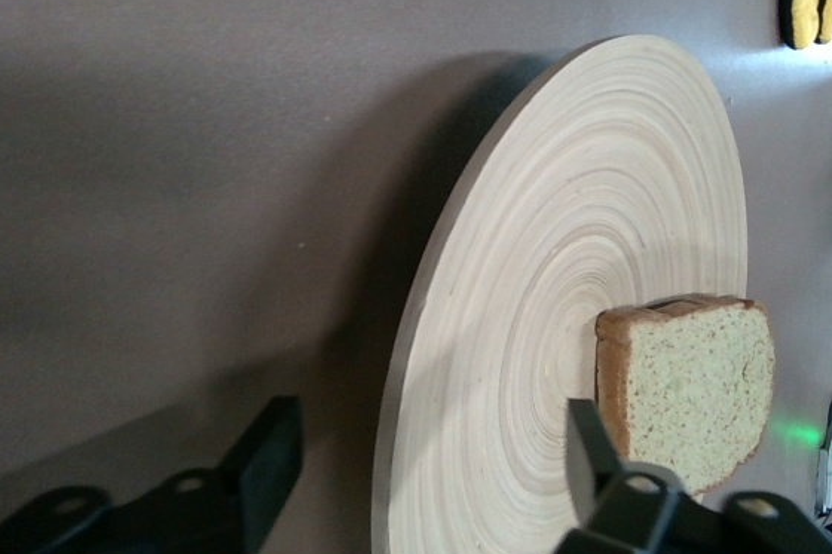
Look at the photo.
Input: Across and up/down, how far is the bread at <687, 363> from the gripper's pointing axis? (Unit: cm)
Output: right: 13.1; down: 2.8
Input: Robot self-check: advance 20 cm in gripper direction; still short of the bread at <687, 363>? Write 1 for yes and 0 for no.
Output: 0
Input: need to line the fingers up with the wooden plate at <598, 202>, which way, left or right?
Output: right
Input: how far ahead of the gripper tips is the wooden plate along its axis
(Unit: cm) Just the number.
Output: 11.4
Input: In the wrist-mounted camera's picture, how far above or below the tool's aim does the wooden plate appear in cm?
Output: up: 6.3
